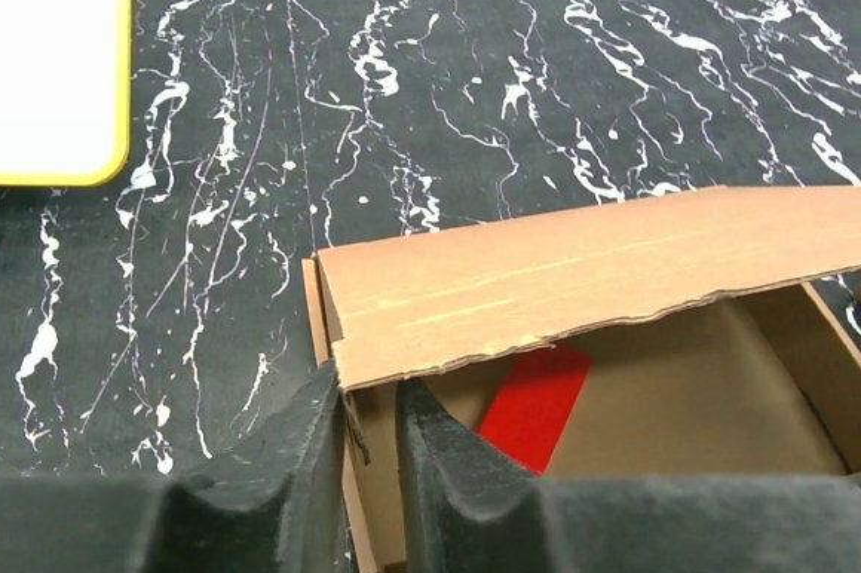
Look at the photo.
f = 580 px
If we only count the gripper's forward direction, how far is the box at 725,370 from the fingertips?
Roughly 6.1 centimetres.

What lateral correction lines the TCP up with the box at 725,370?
My estimate is 15.3 centimetres to the right.

